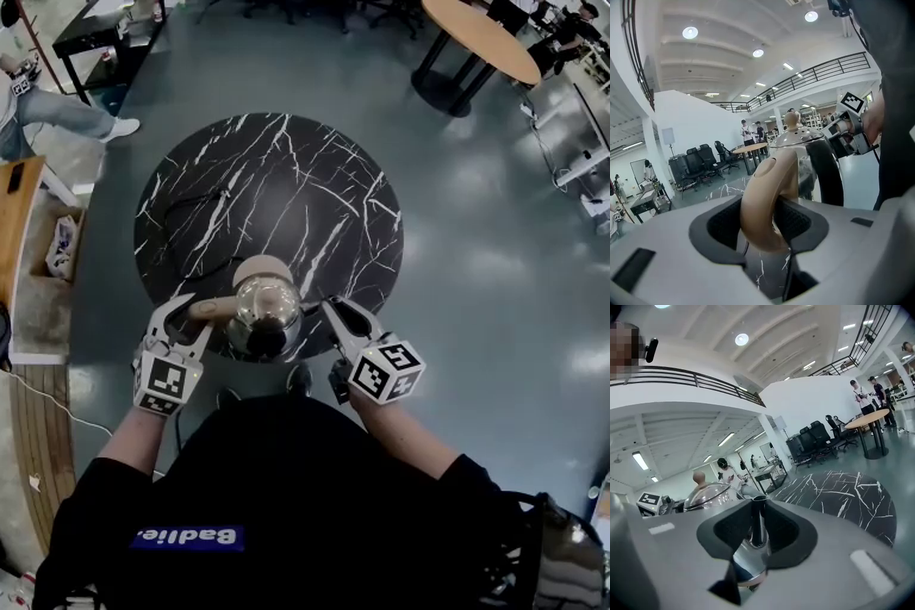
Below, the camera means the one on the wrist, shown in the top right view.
Does the surface at (676,153) lie beyond 5.4 m of the camera? Write 1 for yes and 0 for no.
0

Does the surface at (741,89) appear closer to the camera than the surface at (728,125) in this picture? Write 1 for yes and 0 for no.
0

Depth of the surface at (688,205) from the viewer, in metres?
About 1.46 m

Estimate the real-world distance between the surface at (688,205) and the surface at (728,125). (Unit: metres)
About 3.63 m

